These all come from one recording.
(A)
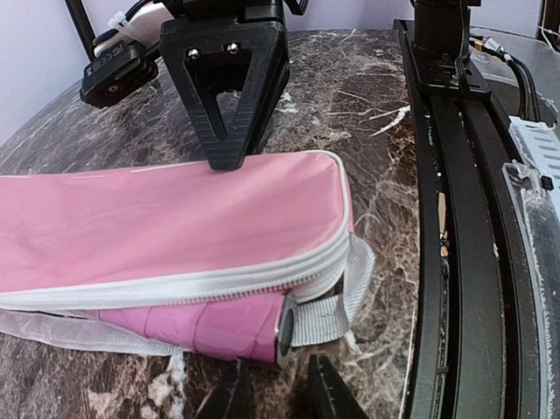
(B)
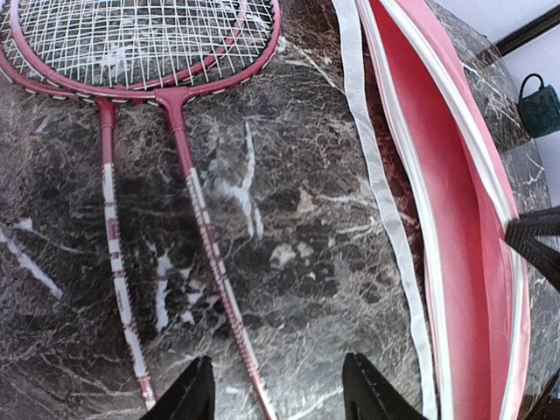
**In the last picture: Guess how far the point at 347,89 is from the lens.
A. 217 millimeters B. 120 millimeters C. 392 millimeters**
A

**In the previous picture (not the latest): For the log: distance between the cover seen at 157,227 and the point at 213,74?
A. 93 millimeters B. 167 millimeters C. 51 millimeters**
A

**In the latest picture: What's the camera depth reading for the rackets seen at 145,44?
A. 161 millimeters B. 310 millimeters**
A

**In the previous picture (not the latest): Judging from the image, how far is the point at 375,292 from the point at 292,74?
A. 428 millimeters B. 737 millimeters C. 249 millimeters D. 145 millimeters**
C

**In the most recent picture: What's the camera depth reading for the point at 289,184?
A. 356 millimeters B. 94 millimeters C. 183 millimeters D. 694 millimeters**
C

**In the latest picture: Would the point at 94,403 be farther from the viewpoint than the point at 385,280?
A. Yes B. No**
B

